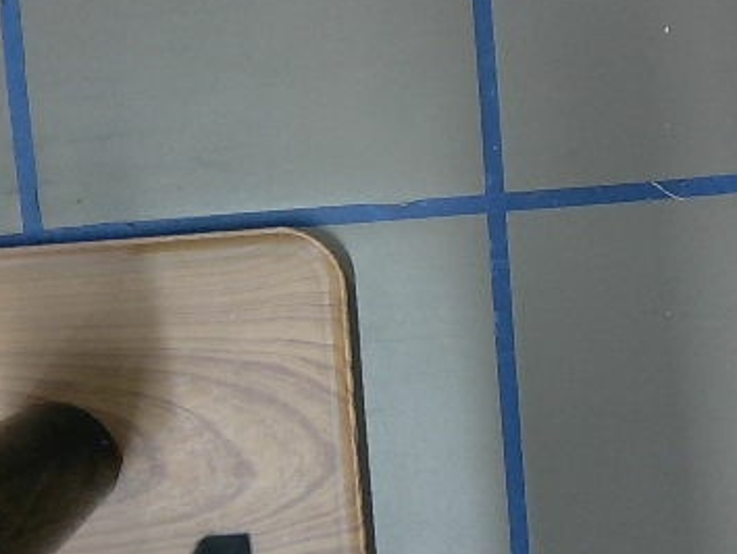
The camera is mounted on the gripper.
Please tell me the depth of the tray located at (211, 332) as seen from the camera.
Approx. 525 millimeters
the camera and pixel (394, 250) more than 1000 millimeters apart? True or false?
False
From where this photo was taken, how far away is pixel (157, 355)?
Approx. 529 millimeters
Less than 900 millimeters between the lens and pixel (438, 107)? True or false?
True
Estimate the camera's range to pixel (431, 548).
Approx. 532 millimeters
